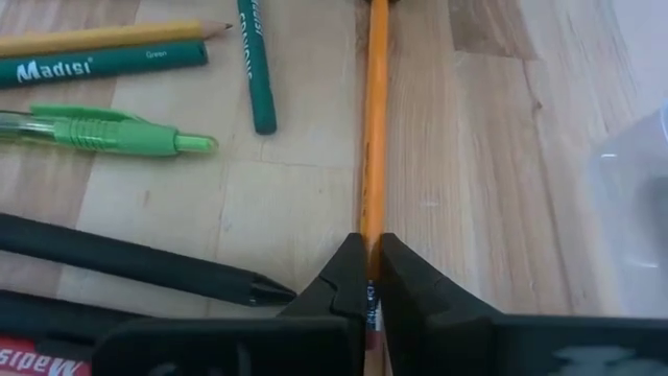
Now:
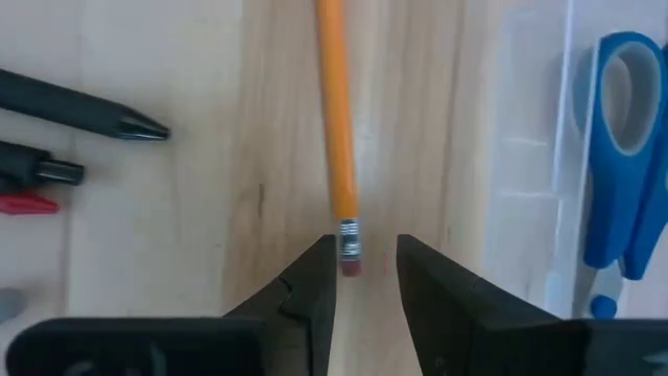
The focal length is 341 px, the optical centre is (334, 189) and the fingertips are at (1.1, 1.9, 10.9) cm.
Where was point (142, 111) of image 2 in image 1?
[270, 276]
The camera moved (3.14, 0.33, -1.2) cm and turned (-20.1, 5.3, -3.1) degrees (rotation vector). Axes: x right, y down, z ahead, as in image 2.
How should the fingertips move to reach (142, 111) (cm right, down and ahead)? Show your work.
Match in image 1: (270, 276)
Lens distortion: small
With the camera's turn undone = (270, 276) rotated by (20.1, -5.3, 3.1) degrees = (237, 151)
Shift in x = 237 − 142 = 95 px
Pixels from centre = 237 − 334 = -97 px
Depth = (focal length × move right − pixels from centre × move ahead) / shift = (341 × 3.14 − (-97) × (-1.2)) / 95 = (1070.74 − 116.4) / 95 = 954.34 / 95 = 10.0 cm
Right of the camera = (x − centre x) × depth / focal length = (142 − 334) × 10.0 / 341 = -5.6 cm
Down from the camera = (y − centre y) × depth / focal length = (111 − 189) × 10.0 / 341 = -2.3 cm
From the fingertips = (right, down, depth) − fingertips = (-5.6, -2.3, 10.0) − (1.1, 1.9, 10.9) = (-6.7, -4.2, -0.9) cm
If I closed now, would that point be between the fingertips? no
